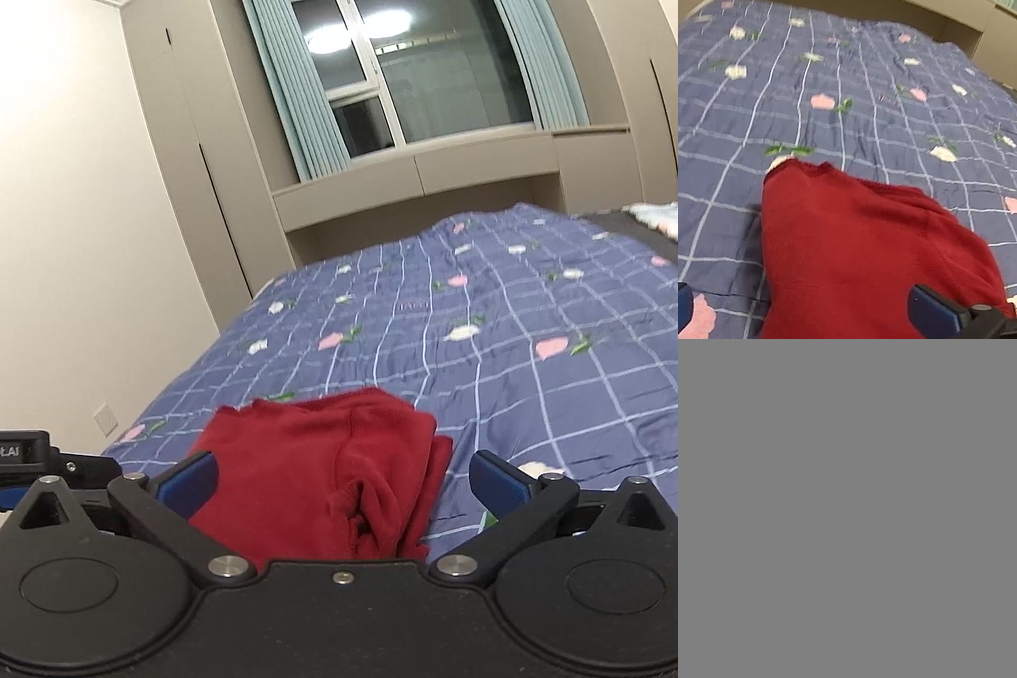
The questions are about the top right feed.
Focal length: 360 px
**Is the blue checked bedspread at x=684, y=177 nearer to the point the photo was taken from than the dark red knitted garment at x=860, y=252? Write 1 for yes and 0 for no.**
0

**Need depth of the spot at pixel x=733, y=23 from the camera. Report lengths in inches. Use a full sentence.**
From the viewpoint of this photo, the spot at pixel x=733, y=23 is 33.2 in away.

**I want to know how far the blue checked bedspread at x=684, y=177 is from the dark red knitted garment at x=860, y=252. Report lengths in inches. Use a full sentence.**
Measured point to point, the blue checked bedspread at x=684, y=177 and the dark red knitted garment at x=860, y=252 are 7.9 in apart.

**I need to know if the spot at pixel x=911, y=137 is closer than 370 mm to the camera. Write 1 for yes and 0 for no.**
0

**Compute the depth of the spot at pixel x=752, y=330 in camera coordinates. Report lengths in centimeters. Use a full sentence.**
In camera coordinates, the spot at pixel x=752, y=330 has a depth of 23.9 cm.

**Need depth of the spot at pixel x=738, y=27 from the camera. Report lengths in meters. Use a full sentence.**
The spot at pixel x=738, y=27 appears at a camera distance of 0.814 m.

